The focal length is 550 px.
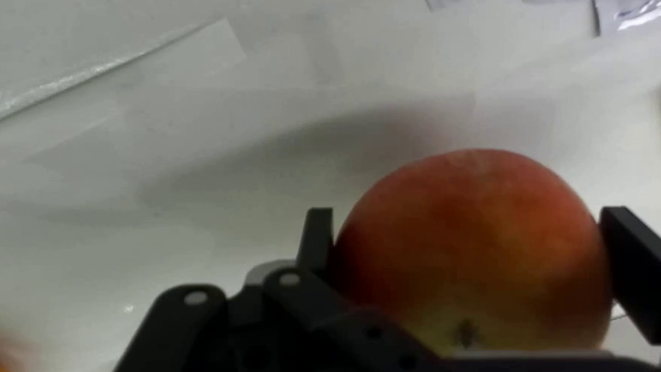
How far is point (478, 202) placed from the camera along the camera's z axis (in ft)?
0.44

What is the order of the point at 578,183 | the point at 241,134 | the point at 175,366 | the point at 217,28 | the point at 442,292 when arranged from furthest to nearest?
the point at 578,183
the point at 241,134
the point at 217,28
the point at 442,292
the point at 175,366

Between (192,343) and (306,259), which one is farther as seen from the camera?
(306,259)

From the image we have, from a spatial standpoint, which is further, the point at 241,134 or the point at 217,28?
the point at 241,134

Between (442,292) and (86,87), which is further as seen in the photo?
(86,87)

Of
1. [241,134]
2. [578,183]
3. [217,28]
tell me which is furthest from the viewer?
[578,183]

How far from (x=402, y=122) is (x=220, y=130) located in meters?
0.06

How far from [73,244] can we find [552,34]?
0.594ft

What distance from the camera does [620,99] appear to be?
0.642ft

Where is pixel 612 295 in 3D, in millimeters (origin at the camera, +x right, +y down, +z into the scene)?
(73, 28, 139)

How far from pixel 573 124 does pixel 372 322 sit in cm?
14.1

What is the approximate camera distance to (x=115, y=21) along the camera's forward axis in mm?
156

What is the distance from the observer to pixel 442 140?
0.646 ft

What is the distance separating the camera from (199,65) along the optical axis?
16.7cm

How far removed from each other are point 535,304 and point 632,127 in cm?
11.6

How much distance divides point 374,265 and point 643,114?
0.14 metres

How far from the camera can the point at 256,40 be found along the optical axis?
0.16 metres

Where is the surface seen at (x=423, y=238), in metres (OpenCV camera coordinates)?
(0.022, 0.013, 0.132)

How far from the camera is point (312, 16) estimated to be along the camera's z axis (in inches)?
6.38

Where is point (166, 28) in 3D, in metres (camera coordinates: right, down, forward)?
(-0.047, -0.045, 0.159)

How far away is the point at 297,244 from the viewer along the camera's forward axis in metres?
0.22

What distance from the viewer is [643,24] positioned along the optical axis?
0.580 feet

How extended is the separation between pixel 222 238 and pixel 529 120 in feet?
0.40
